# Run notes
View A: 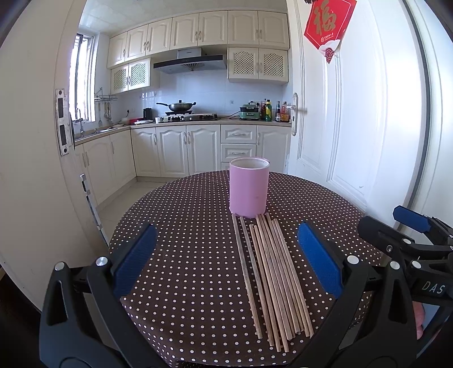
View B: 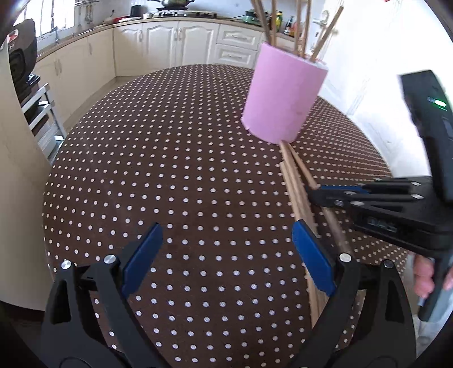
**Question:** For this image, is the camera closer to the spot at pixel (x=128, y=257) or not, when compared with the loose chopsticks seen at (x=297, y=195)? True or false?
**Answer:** True

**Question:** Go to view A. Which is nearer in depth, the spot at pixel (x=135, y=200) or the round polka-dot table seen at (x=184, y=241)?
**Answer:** The round polka-dot table seen at (x=184, y=241)

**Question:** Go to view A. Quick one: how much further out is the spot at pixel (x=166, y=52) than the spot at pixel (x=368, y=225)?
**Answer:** 1.49 meters

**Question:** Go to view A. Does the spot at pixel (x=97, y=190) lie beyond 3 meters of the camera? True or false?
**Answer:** False

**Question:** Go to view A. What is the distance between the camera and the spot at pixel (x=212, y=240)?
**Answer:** 0.26 meters

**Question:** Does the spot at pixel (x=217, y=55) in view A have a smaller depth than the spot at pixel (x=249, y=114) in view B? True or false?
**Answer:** False

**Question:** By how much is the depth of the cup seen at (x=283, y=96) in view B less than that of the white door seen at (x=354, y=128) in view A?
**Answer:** 0.25 meters

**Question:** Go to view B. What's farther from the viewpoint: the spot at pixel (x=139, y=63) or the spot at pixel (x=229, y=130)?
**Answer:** The spot at pixel (x=139, y=63)

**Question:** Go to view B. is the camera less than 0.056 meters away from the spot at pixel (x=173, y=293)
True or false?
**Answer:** False

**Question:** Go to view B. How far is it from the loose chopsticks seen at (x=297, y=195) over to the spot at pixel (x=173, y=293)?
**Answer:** 0.14 meters

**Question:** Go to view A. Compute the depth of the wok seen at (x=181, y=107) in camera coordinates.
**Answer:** 1.87 meters

